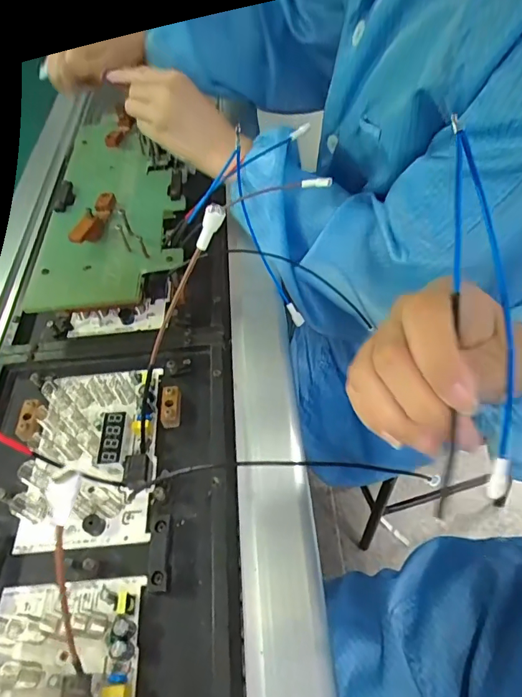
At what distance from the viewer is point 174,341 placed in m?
0.383

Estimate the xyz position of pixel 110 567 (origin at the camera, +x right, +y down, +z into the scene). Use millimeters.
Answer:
(-97, 140, 290)

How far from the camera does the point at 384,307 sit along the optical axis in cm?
40.3

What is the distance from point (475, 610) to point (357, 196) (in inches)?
14.95

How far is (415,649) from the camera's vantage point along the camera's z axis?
15.11 inches

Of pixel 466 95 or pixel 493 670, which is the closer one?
pixel 466 95

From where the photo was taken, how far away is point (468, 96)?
12.38 inches

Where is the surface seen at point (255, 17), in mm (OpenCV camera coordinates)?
(-7, -387, 528)

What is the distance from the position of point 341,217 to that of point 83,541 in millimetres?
327

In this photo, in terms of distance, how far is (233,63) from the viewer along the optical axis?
59.9 centimetres

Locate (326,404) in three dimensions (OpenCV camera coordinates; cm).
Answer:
(9.2, 7.9, 63.9)

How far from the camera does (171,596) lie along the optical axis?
27.5 centimetres

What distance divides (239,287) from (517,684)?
37.2 centimetres

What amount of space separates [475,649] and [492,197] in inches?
14.24

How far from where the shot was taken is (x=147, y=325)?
16.01 inches

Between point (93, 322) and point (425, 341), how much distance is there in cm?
32.2

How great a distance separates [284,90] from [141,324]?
40.0 centimetres

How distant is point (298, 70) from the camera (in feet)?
1.834

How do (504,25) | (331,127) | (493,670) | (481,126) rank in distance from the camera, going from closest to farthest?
1. (504,25)
2. (481,126)
3. (493,670)
4. (331,127)

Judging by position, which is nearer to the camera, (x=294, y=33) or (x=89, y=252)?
(x=89, y=252)

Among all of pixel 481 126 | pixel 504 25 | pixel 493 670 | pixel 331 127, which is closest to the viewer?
pixel 504 25

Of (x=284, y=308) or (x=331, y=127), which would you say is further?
(x=331, y=127)

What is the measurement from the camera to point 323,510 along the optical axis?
1030 mm
